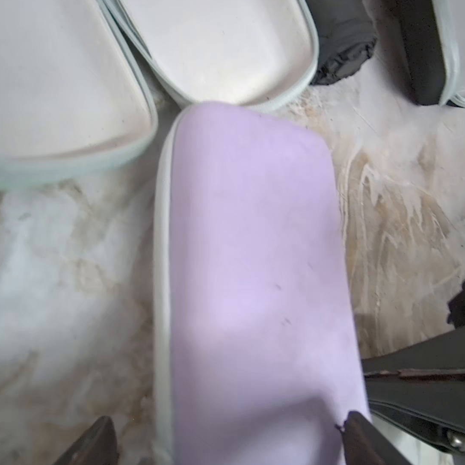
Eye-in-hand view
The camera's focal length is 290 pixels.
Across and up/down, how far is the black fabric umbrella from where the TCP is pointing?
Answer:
Roughly 0.063 meters to the right and 0.128 meters up.
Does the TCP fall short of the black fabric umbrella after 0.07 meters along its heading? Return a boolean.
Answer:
True
